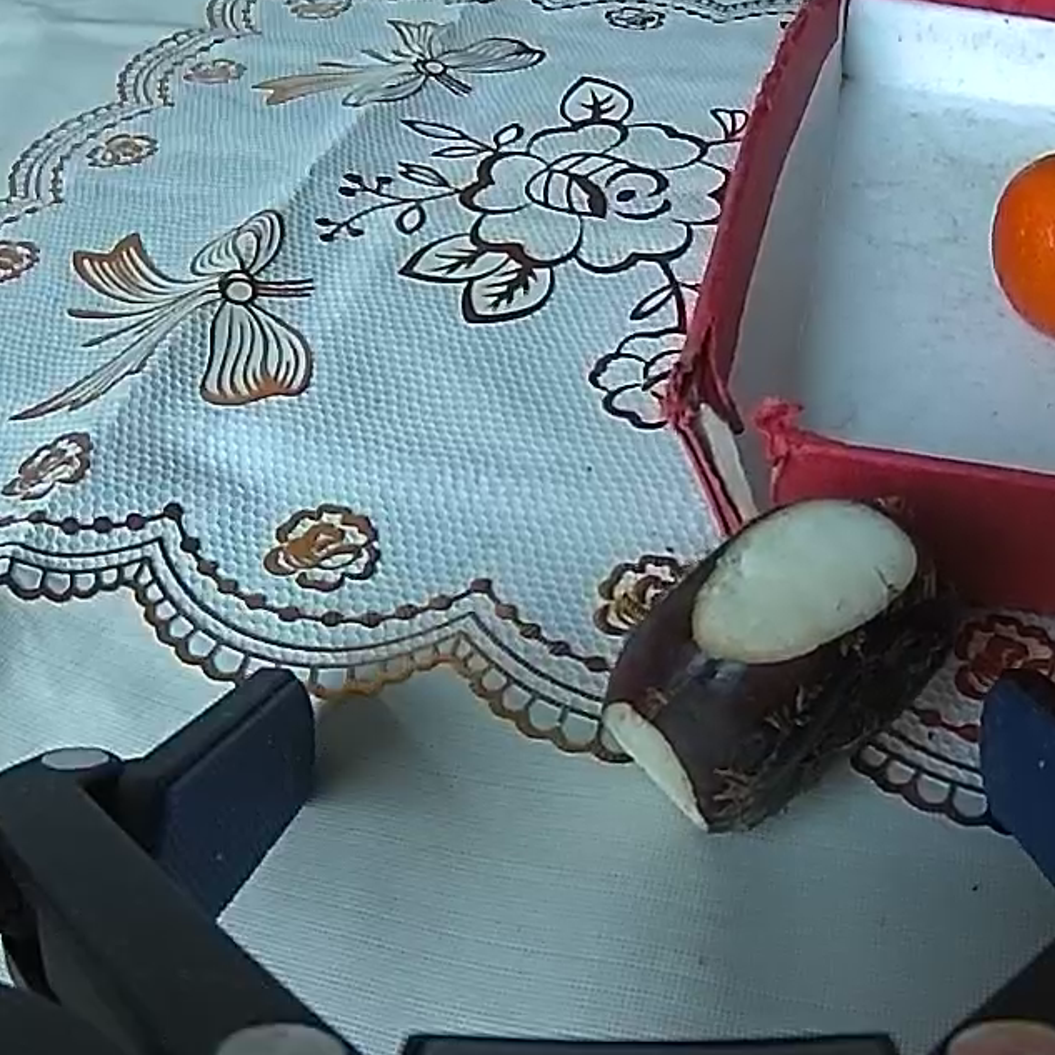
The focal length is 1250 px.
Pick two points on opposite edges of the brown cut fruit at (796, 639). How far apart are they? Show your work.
True span ≈ 4.1 cm
Opposite edges: (640, 769), (913, 543)
Span in pixels = √((913 − 640)² + (769 − 543)²) = 354 px
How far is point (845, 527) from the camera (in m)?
0.136
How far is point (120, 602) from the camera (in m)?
0.179
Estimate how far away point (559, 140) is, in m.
0.298
